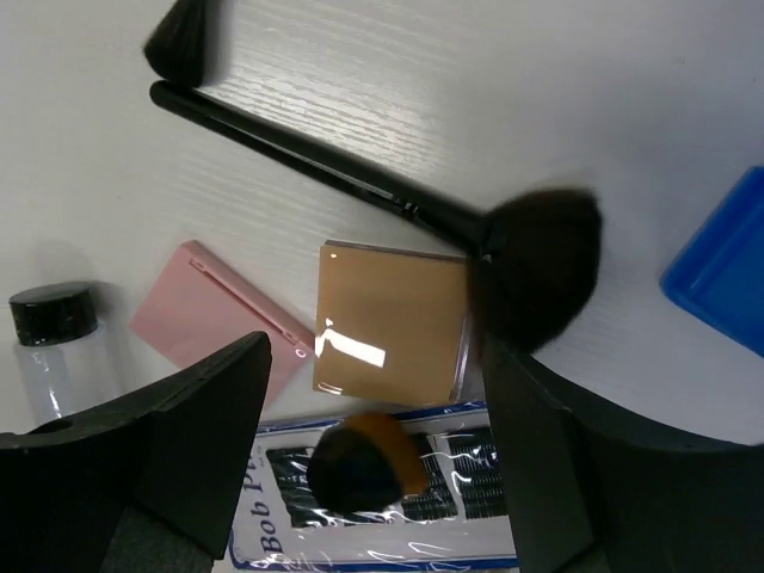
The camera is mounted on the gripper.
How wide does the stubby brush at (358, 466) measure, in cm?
My estimate is 4.8 centimeters.

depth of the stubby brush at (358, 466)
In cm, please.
Maybe 19.4 centimeters.

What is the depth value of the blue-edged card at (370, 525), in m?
Roughly 0.222 meters from the viewpoint.

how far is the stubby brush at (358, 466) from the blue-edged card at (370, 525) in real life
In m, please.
Approximately 0.049 meters.

